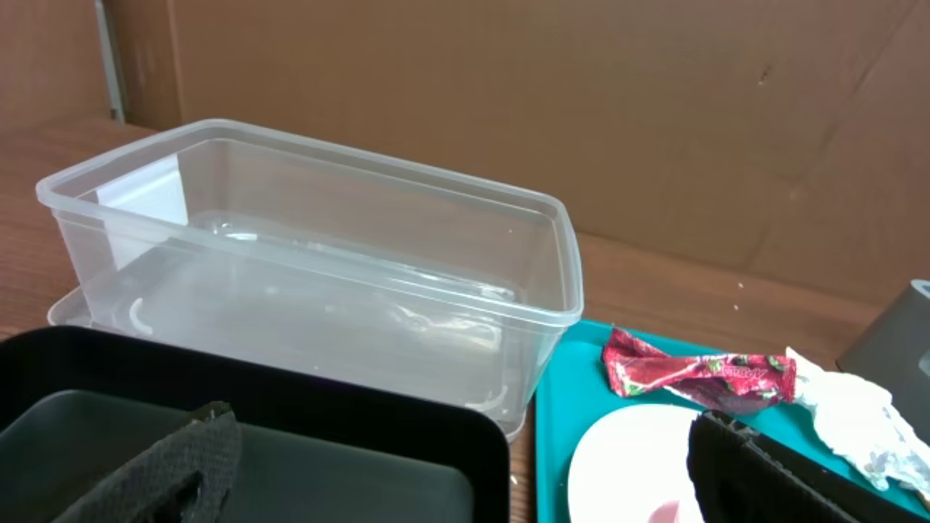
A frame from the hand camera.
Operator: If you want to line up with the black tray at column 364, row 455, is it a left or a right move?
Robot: left
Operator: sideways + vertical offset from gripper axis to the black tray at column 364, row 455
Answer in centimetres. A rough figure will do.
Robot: left by 6 and down by 15
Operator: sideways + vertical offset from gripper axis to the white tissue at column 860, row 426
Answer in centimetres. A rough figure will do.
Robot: right by 29 and down by 19
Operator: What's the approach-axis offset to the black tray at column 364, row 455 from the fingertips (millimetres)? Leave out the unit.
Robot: 124
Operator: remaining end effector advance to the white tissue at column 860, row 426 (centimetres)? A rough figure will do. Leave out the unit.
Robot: 19
